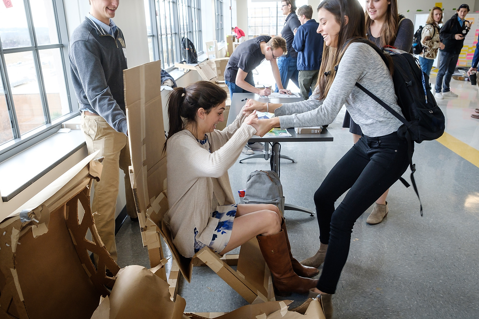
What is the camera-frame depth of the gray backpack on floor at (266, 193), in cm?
230.7
